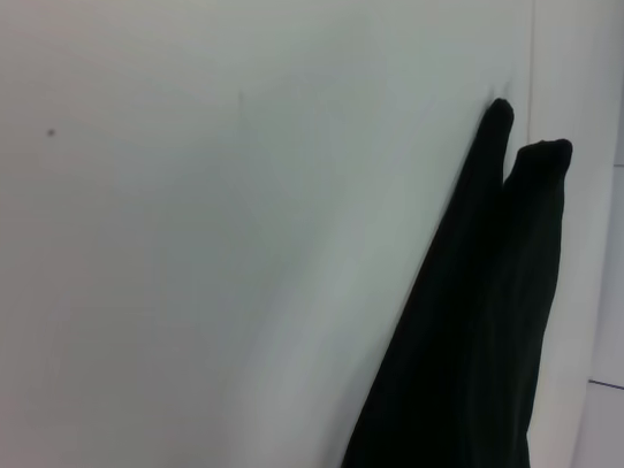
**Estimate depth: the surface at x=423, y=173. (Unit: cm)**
approximately 22.5 centimeters

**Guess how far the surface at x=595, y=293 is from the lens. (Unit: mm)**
approximately 1046 millimeters

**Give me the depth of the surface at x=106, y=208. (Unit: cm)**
approximately 9.6 centimeters

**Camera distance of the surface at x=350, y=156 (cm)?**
approximately 16.9 centimeters

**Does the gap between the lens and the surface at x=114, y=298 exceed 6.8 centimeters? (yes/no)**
yes

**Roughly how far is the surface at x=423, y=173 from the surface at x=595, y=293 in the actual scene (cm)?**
approximately 90.9 centimeters

